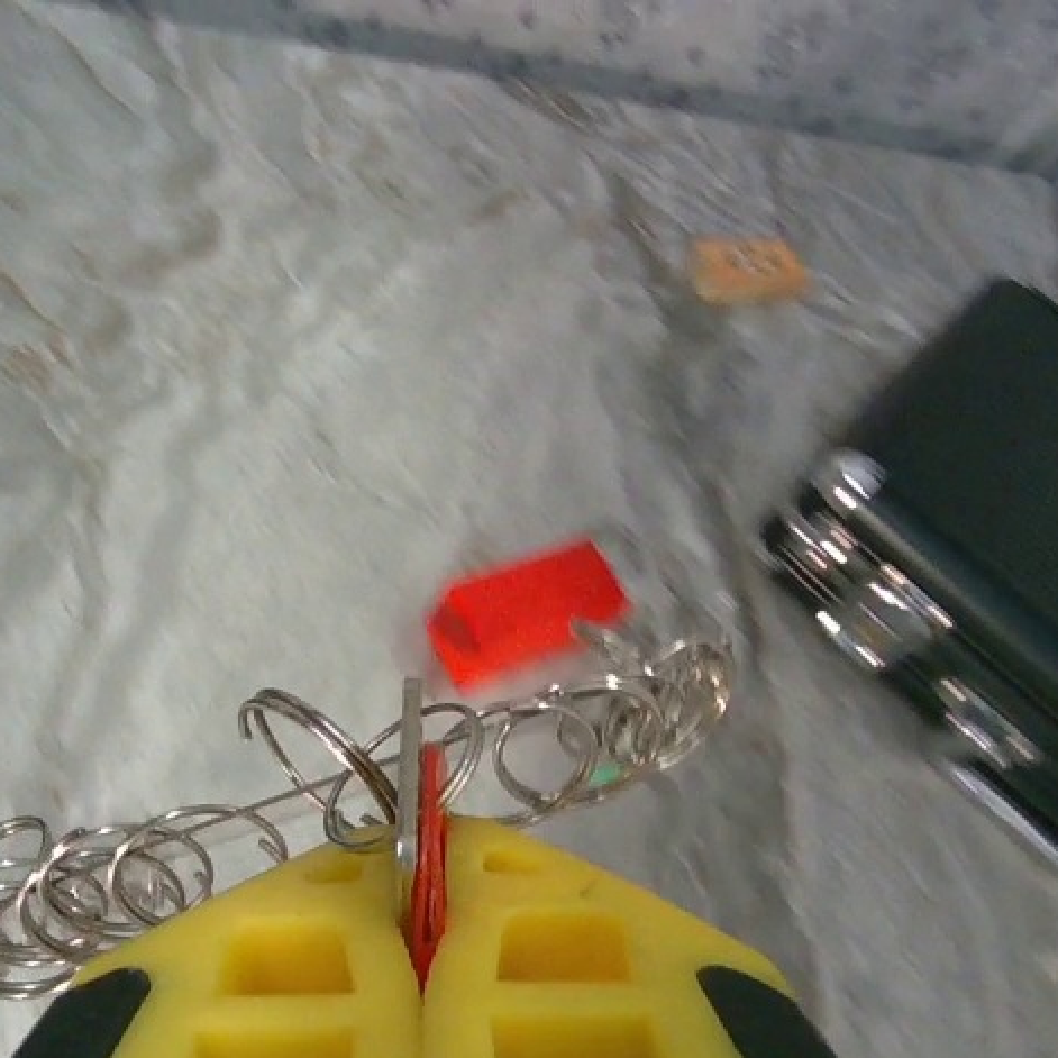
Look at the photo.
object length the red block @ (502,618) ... 0.067 m
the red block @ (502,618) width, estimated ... 0.032 m
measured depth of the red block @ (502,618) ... 0.281 m
